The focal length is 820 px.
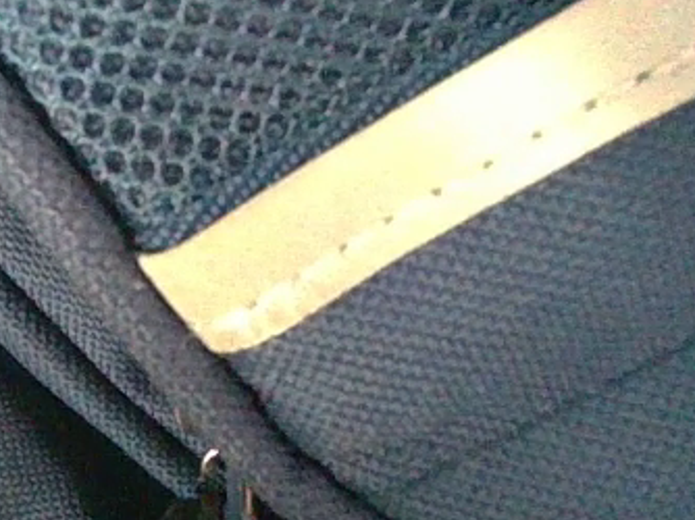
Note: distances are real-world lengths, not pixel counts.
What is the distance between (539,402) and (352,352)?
0.61 inches

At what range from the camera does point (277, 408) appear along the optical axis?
0.200 feet

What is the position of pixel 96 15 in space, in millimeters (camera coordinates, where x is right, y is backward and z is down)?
(-16, -51, -16)

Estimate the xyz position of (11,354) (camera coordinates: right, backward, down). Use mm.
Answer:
(-43, -101, 12)

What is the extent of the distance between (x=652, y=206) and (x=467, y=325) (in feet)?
0.048

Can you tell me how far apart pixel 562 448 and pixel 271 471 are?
0.023 meters

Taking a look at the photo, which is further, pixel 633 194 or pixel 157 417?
pixel 157 417

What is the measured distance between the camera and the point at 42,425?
9.9 cm

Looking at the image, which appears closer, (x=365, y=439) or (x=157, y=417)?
(x=365, y=439)

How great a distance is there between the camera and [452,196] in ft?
0.181

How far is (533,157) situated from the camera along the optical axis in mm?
55

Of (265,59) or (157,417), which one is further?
(157,417)

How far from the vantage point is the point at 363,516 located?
67mm

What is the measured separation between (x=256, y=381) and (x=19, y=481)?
51mm

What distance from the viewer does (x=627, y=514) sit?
0.068 meters

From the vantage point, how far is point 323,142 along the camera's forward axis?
0.176 ft

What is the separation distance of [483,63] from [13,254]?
0.055m

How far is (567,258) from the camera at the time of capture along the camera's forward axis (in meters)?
0.058

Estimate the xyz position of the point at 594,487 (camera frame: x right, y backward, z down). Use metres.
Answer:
(0.019, -0.067, 0.018)

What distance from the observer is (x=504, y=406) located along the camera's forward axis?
6.3 centimetres
